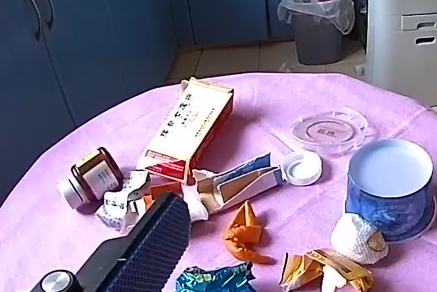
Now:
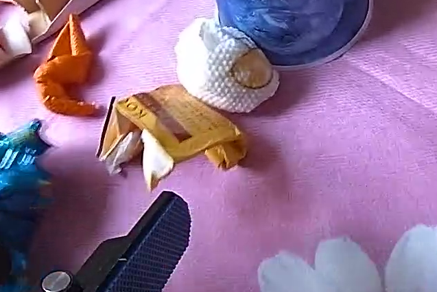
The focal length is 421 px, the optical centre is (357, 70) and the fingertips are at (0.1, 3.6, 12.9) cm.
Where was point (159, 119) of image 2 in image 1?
[333, 262]
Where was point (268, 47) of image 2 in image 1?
[383, 231]
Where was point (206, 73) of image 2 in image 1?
[354, 242]
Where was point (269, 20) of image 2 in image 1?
[386, 216]
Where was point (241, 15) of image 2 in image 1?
[370, 213]
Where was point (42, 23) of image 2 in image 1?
[214, 201]
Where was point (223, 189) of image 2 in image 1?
out of view
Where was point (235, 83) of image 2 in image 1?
[368, 248]
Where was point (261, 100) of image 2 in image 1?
[380, 258]
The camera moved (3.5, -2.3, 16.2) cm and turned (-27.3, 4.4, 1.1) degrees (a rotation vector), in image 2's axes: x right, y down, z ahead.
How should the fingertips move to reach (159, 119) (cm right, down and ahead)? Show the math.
In image 1: (333, 262)
Lens distortion: too large to triangulate
Estimated depth ≈ 14.4 cm
Right of the camera ≈ -7.4 cm
Down from the camera ≈ 1.8 cm
From the fingertips = (right, down, depth) - fingertips = (-7.4, 1.8, 14.4) - (0.1, 3.6, 12.9) = (-7.5, -1.8, 1.5) cm
Between the fingers? no
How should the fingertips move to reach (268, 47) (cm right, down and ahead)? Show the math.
In image 1: (383, 231)
Lens distortion: small
Without the rotation = (383, 231) rotated by (27.3, -4.4, -1.1) degrees = (350, 23)
Shift in x = 350 - 268 = 82 px
Pixels from centre = 350 - 357 = -7 px
Depth = (focal length * move right - pixels from centre * move ahead) / shift = (421 * 3.5 - (-7) * 16.2) / 82 = (1473.5 - (-113.4)) / 82 = 1586.9 / 82 = 19.4 cm
Right of the camera = (x - centre x) * depth / focal length = (268 - 357) * 19.4 / 421 = -4.1 cm
Down from the camera = (y - centre y) * depth / focal length = (47 - 70) * 19.4 / 421 = -1.1 cm
From the fingertips = (right, down, depth) - fingertips = (-4.1, -1.1, 19.4) - (0.1, 3.6, 12.9) = (-4.2, -4.7, 6.5) cm
Between the fingers? no
